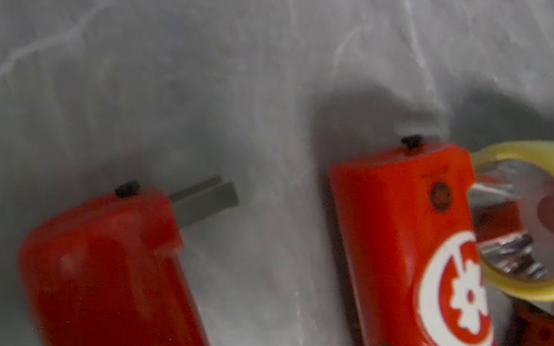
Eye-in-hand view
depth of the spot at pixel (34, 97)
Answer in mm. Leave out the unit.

103

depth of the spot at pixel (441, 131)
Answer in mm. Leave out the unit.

173

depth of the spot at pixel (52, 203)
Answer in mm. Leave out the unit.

108

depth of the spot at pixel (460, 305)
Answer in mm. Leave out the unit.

141

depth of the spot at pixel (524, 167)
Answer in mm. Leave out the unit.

160

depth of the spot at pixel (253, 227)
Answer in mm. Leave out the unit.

139

